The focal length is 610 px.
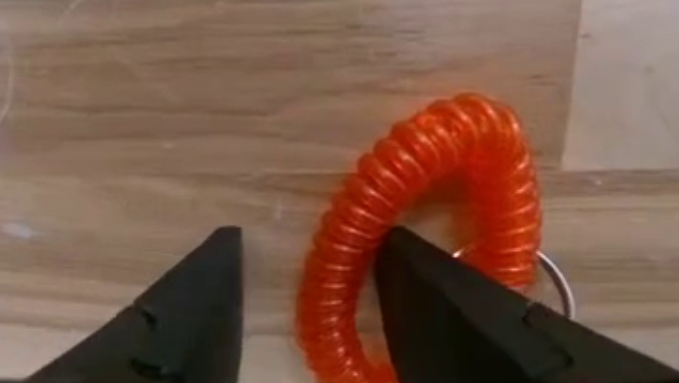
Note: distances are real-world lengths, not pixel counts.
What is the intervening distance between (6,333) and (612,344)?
101mm

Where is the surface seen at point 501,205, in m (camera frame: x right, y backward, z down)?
(0.026, -0.104, 0.002)

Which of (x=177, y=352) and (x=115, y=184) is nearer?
(x=177, y=352)

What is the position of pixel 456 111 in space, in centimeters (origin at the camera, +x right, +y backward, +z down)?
(1.8, -10.0, -1.3)

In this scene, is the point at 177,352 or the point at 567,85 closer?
the point at 177,352

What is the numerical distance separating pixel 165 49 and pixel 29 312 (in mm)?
57

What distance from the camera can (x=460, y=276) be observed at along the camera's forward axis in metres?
0.087

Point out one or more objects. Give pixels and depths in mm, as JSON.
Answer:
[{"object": "orange spring keychain", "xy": [509, 205], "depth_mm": 104}, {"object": "orange coil", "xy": [336, 305], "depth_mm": 106}]

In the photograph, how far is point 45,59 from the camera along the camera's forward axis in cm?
9.4

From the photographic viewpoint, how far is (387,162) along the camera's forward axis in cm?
10.0

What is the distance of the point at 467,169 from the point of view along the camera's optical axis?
0.338 feet

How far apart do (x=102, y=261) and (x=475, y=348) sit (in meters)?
0.068

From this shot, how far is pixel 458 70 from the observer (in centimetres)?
10.1

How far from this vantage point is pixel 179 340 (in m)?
0.065

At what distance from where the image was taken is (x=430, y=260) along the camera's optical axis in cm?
9.3

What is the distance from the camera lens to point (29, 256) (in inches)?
4.17

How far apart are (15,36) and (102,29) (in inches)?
0.57
